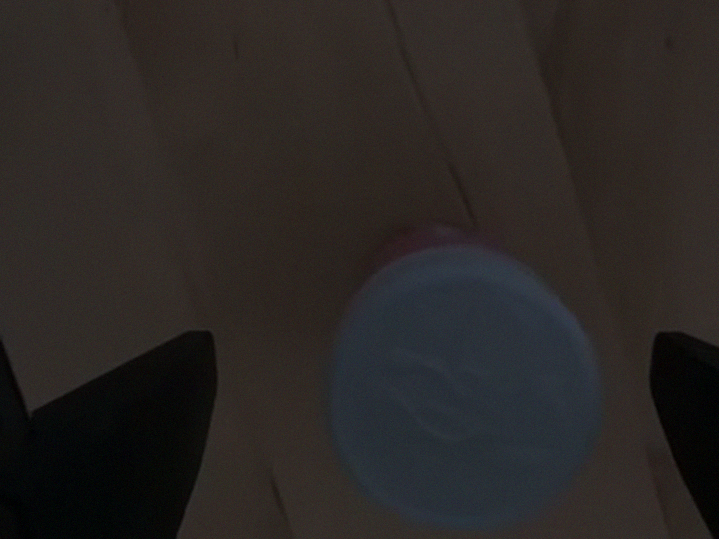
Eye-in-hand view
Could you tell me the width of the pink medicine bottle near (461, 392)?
38 millimeters
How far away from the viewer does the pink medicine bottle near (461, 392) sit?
91 millimeters
